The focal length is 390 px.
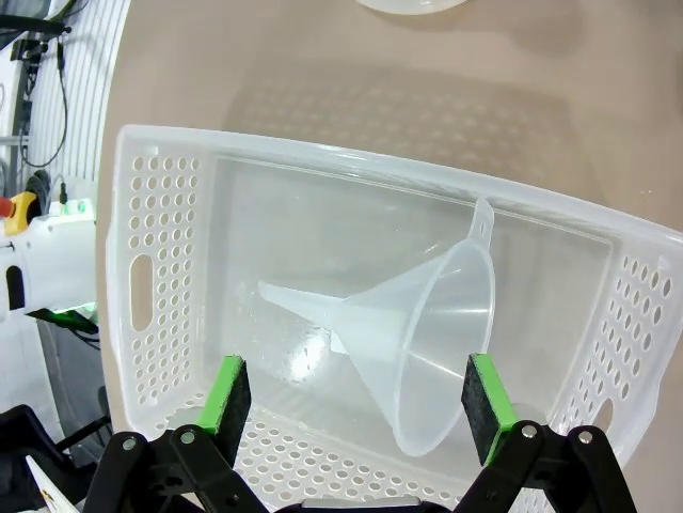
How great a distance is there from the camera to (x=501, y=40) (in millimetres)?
175

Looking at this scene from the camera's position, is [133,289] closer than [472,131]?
No

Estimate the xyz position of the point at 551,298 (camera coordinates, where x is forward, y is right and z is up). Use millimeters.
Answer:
(194, 115, -20)

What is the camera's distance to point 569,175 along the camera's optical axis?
0.178 m

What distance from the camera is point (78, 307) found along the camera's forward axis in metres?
0.508

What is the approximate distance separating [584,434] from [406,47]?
20.4cm

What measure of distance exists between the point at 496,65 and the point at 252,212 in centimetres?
17.6

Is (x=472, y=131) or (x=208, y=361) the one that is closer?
(x=472, y=131)

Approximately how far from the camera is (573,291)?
0.618ft

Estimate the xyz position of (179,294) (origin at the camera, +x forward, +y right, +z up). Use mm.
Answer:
(263, -119, -23)

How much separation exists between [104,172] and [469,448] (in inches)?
14.78

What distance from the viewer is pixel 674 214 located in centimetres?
15.7

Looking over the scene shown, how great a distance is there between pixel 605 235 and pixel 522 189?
0.094m

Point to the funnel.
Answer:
[427,332]

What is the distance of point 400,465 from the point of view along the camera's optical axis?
9.82 inches

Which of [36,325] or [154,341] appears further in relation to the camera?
[36,325]

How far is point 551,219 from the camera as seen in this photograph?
185 mm

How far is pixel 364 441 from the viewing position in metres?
0.258
